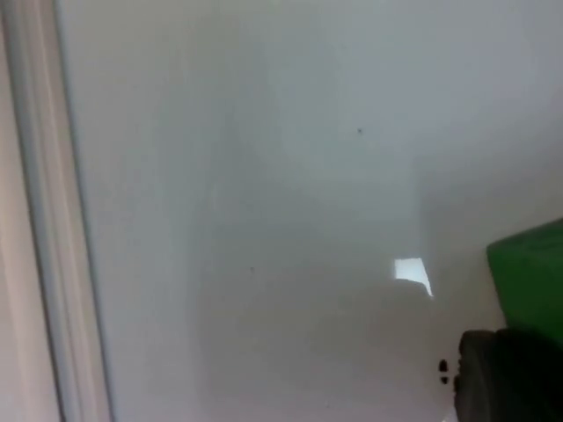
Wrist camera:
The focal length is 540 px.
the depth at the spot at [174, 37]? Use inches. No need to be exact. 5 inches
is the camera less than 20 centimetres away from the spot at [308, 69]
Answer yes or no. yes
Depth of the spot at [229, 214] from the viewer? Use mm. 126 millimetres
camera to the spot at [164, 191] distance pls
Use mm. 124 millimetres
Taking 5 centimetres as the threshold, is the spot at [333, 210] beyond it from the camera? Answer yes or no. yes
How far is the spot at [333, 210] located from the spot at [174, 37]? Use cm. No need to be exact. 5 centimetres
